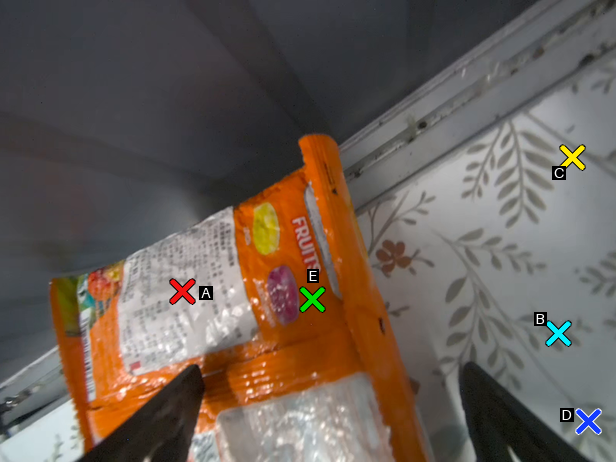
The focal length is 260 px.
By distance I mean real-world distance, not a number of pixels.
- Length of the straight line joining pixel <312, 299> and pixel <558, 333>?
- 8 centimeters
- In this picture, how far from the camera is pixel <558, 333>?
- 8 centimeters
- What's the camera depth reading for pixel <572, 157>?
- 8 centimeters
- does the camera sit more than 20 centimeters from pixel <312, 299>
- nope
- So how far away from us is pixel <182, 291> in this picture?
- 10 centimeters
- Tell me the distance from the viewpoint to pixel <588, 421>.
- 8 centimeters
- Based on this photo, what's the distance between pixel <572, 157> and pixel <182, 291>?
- 15 centimeters
